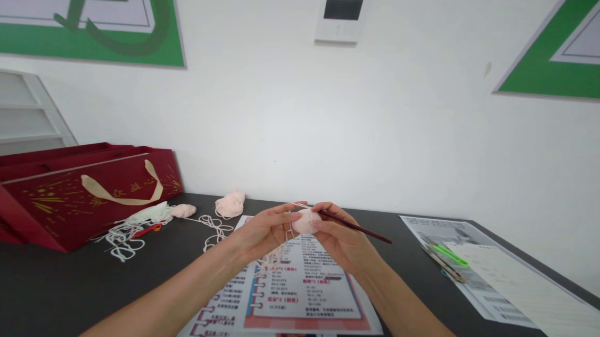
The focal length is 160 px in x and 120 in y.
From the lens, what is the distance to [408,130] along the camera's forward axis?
0.907 metres

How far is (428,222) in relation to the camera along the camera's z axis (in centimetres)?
55.8

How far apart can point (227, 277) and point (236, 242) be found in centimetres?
5.6

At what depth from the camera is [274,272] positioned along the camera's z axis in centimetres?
30.2

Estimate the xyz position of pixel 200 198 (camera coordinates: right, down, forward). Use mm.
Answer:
(-432, 171, 666)

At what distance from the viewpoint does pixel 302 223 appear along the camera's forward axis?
0.225m

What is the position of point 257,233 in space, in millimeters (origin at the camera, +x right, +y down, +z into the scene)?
(-57, 114, 209)

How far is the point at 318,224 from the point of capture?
21.6 cm

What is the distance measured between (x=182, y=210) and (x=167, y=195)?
0.513 feet

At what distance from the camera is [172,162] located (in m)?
0.476

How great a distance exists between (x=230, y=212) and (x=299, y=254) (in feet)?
0.741

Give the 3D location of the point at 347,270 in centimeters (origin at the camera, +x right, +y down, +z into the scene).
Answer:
(6.1, 17.7, 21.5)

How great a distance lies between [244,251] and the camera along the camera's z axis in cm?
20.0

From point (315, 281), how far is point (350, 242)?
0.627 feet

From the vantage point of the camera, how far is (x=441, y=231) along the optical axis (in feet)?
1.707

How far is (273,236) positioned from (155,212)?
0.384m

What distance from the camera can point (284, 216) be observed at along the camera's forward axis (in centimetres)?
22.5
